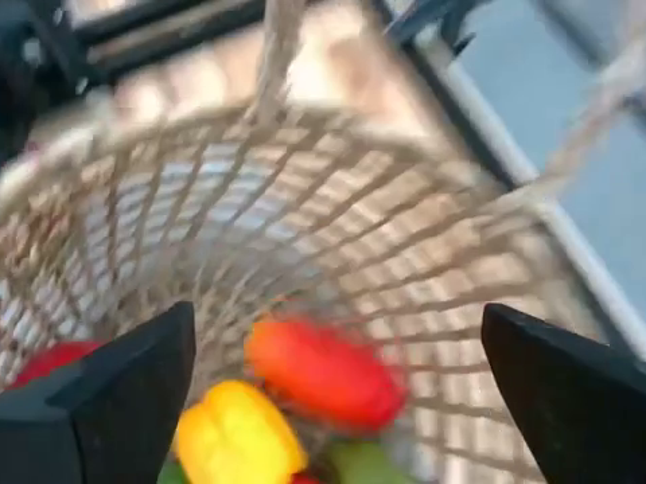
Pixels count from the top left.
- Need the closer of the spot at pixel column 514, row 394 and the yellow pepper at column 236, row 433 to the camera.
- The spot at pixel column 514, row 394
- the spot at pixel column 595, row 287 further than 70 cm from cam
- No
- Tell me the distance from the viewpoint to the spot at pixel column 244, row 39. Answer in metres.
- 0.469 m
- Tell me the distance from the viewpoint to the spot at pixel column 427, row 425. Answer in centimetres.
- 30.3 cm
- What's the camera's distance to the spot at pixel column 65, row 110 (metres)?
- 0.441 m
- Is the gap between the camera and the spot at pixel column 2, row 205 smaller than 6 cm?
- No
